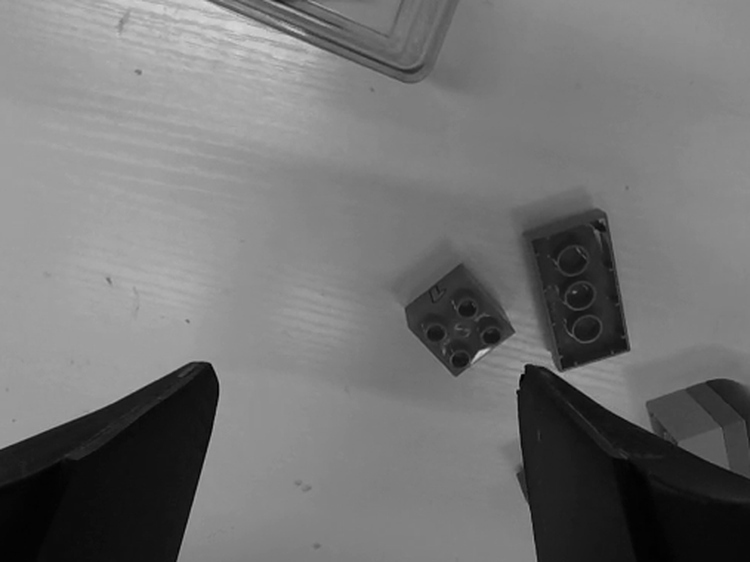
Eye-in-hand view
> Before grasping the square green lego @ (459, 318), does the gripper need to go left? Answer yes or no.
no
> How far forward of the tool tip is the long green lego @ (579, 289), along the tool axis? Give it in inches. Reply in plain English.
3 in more.
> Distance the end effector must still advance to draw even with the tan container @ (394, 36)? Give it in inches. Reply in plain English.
Approx. 5 in.
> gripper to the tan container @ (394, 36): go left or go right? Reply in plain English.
Right for the tan container @ (394, 36).
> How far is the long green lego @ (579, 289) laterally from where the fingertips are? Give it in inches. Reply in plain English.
It comes to 3 in right.
